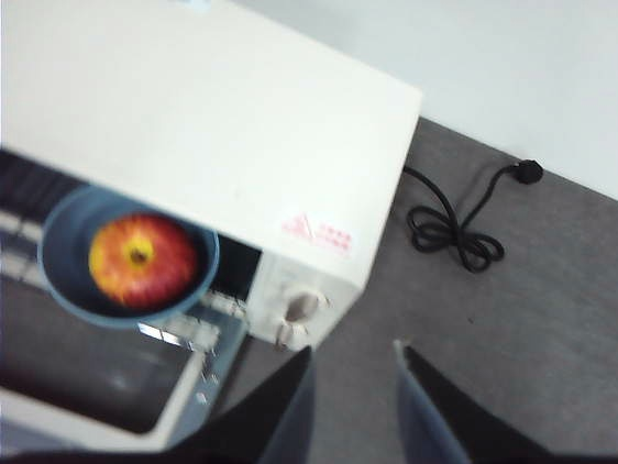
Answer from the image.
With a left-right mirroring error, which side of the gripper would the apple at (141, 261) show up on in the camera image, left or right?
=> right
If the bowl at (66, 288) were pushed to the right in the image, would it end up nearer the photo's centre?
=> yes
